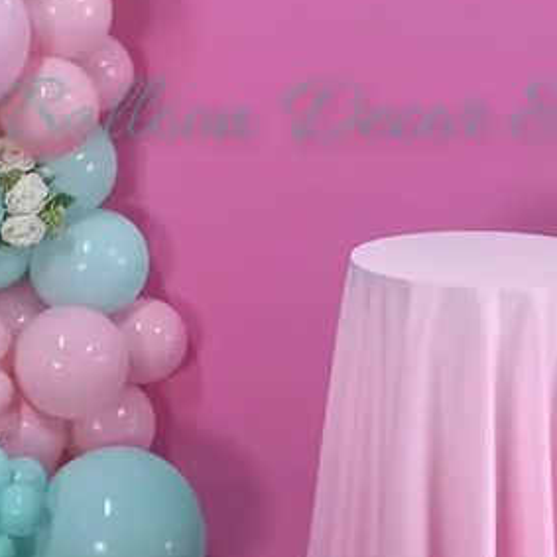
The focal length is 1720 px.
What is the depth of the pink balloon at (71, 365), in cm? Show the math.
Edges: (12, 364), (129, 364)
Real size ~ 19.3 cm
Size in the image = 129 - 12 = 117 px
Distance from the camera = focal length * real size / size in the image = 1720 * 19.3 / 117 = 283.7 cm
